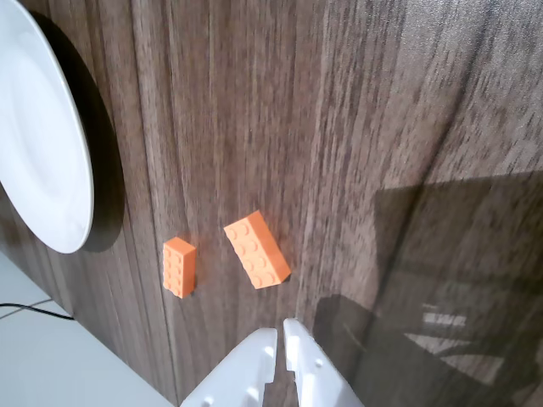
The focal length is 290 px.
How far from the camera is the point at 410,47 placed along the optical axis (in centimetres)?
8.9

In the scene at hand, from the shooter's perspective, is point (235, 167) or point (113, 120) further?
point (113, 120)

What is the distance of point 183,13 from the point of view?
0.436 ft

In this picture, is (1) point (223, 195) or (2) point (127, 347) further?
(2) point (127, 347)

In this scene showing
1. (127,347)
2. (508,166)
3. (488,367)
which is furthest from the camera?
(127,347)

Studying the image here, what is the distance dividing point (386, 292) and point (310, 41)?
99 mm

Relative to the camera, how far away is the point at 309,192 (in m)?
0.124

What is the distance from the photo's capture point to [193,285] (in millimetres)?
197

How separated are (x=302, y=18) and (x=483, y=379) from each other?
14.6 cm

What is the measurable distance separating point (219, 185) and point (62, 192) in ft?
0.562

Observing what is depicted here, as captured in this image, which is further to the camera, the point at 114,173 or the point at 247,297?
the point at 114,173

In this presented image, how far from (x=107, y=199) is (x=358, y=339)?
0.199 m

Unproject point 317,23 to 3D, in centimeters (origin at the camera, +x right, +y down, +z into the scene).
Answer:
(2.4, -6.8, 10.2)

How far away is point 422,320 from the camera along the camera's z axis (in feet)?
0.373

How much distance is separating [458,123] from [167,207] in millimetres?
154

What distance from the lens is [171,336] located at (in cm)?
24.2

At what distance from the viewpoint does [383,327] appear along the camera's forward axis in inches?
4.90

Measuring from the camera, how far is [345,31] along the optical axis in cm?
9.8

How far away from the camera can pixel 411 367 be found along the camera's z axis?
0.123 metres

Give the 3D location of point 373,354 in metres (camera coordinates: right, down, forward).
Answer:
(0.056, 0.059, 0.131)

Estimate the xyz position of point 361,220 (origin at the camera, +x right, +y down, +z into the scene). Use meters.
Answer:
(0.044, 0.000, 0.115)

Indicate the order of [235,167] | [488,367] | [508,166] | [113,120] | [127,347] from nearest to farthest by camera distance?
[508,166] → [488,367] → [235,167] → [113,120] → [127,347]

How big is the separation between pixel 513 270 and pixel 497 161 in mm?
35
